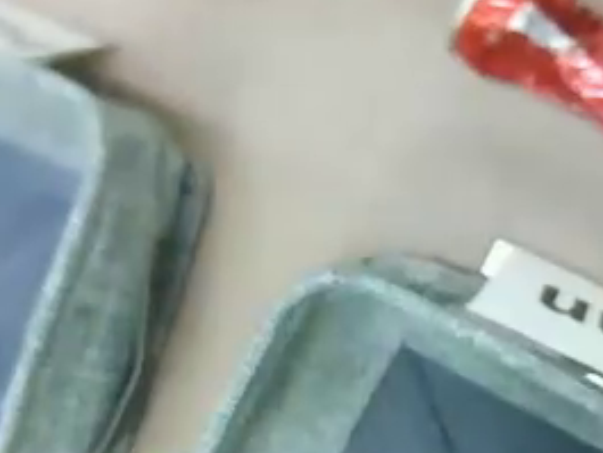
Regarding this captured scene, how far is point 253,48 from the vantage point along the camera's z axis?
1.262ft

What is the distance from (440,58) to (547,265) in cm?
10.2

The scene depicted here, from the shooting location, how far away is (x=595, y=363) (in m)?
0.27

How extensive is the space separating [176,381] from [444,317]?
0.17 meters

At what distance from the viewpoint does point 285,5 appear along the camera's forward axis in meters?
0.38

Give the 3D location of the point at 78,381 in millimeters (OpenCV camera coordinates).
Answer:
(-92, 62, 328)

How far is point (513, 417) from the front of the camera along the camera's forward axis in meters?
0.34

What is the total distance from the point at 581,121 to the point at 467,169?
0.176ft

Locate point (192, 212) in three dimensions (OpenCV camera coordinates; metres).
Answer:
(-0.051, -0.007, 0.382)

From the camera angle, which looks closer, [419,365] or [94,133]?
[94,133]

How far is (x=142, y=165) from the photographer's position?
0.34m

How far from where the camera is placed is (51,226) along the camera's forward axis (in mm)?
414

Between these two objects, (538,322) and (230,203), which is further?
(230,203)

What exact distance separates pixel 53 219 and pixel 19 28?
9.9 centimetres

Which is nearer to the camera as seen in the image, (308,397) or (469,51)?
(469,51)

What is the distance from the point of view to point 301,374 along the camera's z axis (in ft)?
1.18

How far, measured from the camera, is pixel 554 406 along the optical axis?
0.33m
